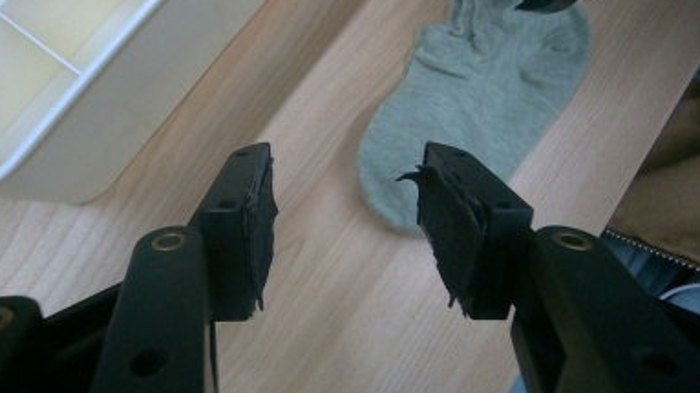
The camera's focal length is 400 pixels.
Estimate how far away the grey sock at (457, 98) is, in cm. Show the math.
Physical size ≈ 7.6 cm
Edge pixels: (409, 62), (526, 150)
Size in pixels = √((526 − 409)² + (150 − 62)²) = 146 px
Depth = focal length × physical size ÷ size in pixels = 400 × 7.6 ÷ 146 = 20.8 cm
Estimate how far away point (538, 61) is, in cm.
20.8
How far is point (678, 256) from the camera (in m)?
0.22
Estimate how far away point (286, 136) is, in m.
0.20
